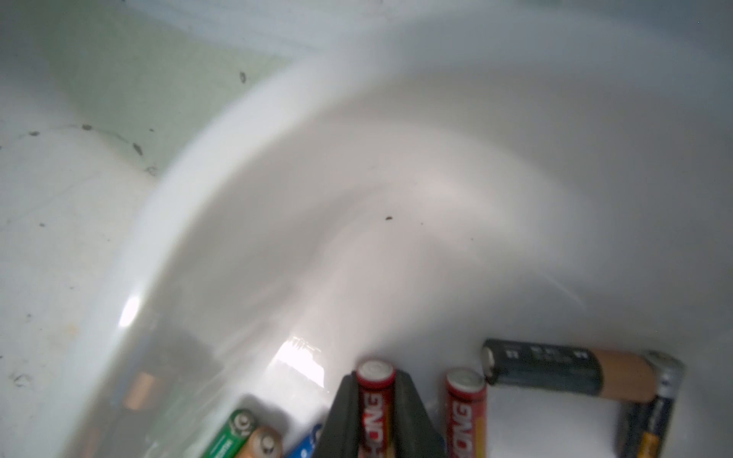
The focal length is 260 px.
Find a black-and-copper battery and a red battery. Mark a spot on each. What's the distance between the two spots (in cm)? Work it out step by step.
Black-and-copper battery: at (609, 374), depth ≈ 8.3 cm
Red battery: at (464, 382), depth ≈ 8.8 cm
Gap across the image ≈ 4.6 cm
Depth gap = 8.8 - 8.3 = 0.5 cm
Straight-line distance = √(gap across the image² + depth gap²) = √(4.6² + 0.5²) = 4.6 cm
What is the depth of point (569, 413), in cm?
9.6
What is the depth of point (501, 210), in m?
0.09
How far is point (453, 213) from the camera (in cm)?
9.0
